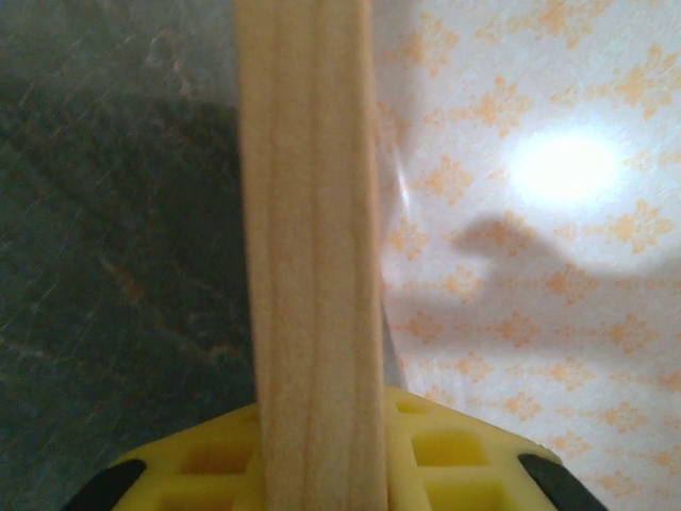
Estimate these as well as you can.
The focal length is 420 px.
Input: What's the camera's distance to the surface at (560, 212)?
Output: About 45.3 centimetres.
Input: the depth at the surface at (133, 265)?
Output: About 21.6 centimetres.
Input: What's the z-distance of the surface at (438, 43) from the camera?
Output: About 41.1 centimetres.
Input: dist the surface at (133, 265) to the surface at (438, 43)?
Output: About 35.7 centimetres.
Input: Less than 20 centimetres between the lens and the surface at (521, 158)? Return a boolean.
Output: False
